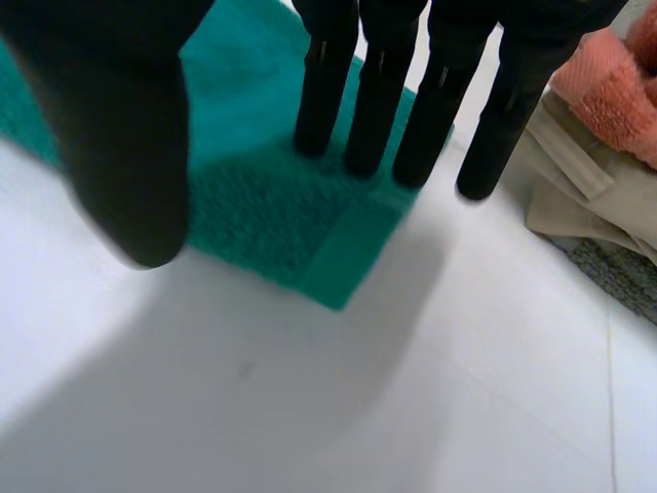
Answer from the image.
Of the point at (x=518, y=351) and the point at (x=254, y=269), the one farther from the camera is the point at (x=518, y=351).
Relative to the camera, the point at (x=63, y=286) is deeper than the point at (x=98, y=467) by 0.023 m.
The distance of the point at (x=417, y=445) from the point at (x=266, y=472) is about 0.050 m.
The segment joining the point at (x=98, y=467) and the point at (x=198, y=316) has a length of 0.047 m.
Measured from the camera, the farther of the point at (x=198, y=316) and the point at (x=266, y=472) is the point at (x=198, y=316).
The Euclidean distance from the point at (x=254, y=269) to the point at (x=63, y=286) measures 0.058 m.
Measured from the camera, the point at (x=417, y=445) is 0.130 m away.
